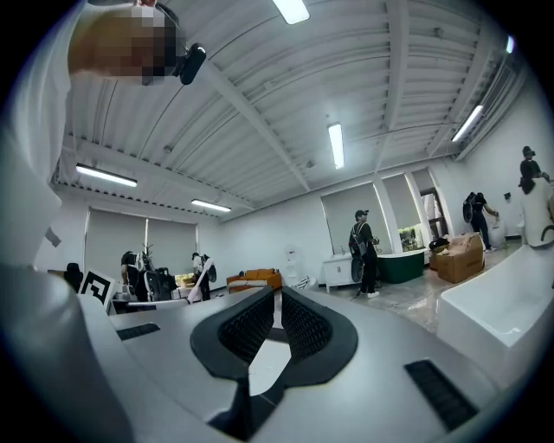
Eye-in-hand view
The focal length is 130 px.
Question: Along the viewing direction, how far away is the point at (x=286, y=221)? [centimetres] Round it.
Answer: 392

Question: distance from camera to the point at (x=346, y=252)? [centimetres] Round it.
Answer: 313

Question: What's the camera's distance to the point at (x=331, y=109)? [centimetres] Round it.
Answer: 142

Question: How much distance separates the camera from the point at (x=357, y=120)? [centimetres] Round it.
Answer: 159

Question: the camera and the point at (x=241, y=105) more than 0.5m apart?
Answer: yes

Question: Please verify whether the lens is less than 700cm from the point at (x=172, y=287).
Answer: yes

